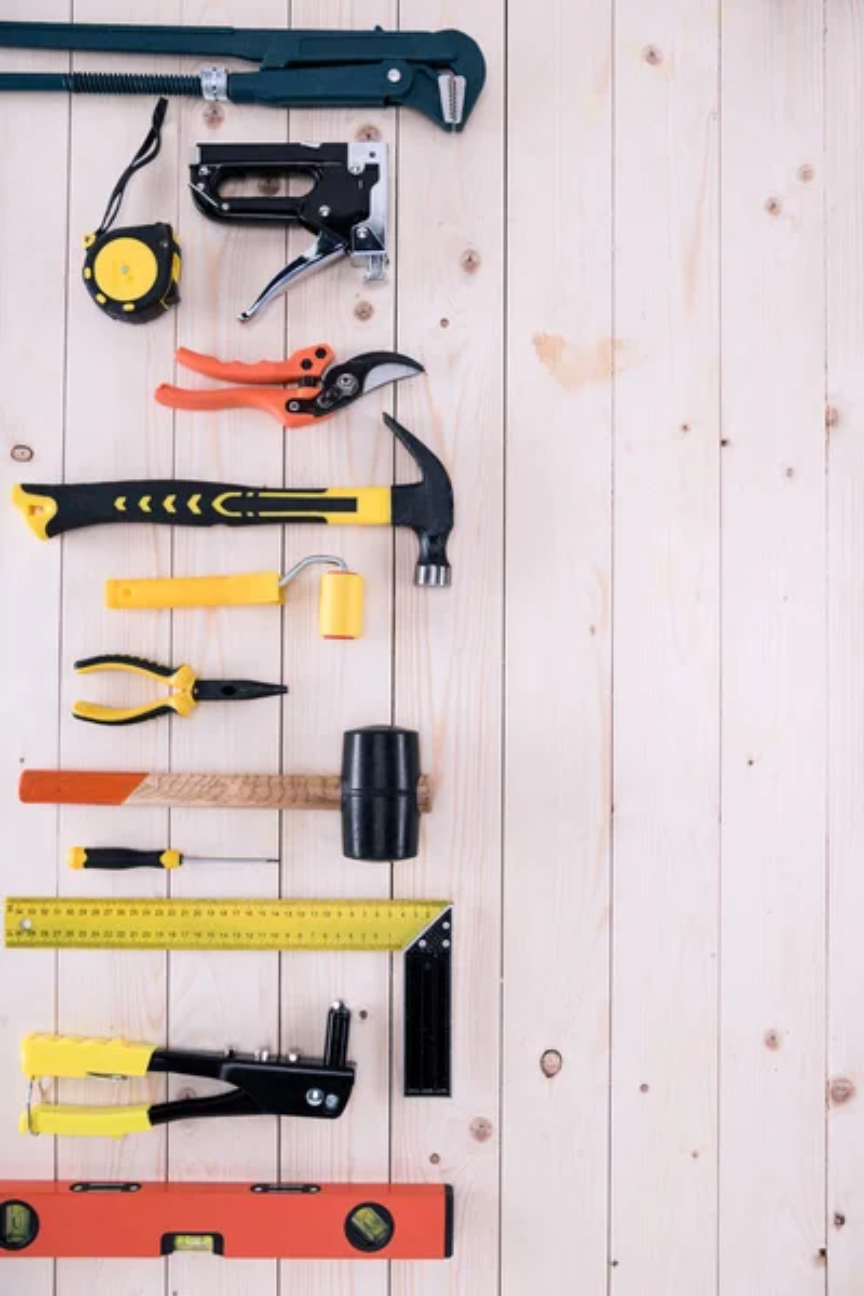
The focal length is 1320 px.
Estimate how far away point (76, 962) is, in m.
1.048
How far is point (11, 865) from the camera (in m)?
1.051
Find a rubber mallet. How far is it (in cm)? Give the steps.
Position in the image: (357, 793)
Edges: (20, 785), (430, 793)
Size in pixels = sqrt((430 - 20)^2 + (793 - 785)^2) = 410 px
Real size: about 30.9 cm
Distance = focal length * real size / size in pixels = 1320 * 30.9 / 410 = 99.5 cm
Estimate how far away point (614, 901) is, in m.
1.053
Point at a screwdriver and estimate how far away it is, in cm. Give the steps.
Position in the image: (141, 858)
Edges: (68, 856), (277, 862)
Size in pixels = sqrt((277 - 68)^2 + (862 - 856)^2) = 209 px
Real size: about 16.3 cm
Distance = focal length * real size / size in pixels = 1320 * 16.3 / 209 = 102.9 cm
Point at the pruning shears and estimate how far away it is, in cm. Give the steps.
Position in the image: (297, 376)
Edges: (156, 392), (422, 372)
Size in pixels = sqrt((422 - 156)^2 + (392 - 372)^2) = 267 px
Real size: about 20.9 cm
Distance = focal length * real size / size in pixels = 1320 * 20.9 / 267 = 103.3 cm
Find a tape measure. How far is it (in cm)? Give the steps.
Position in the image: (132, 251)
Edges: (128, 322), (160, 100)
Size in pixels = sqrt((160 - 128)^2 + (322 - 100)^2) = 224 px
Real size: about 17.5 cm
Distance = focal length * real size / size in pixels = 1320 * 17.5 / 224 = 103.1 cm
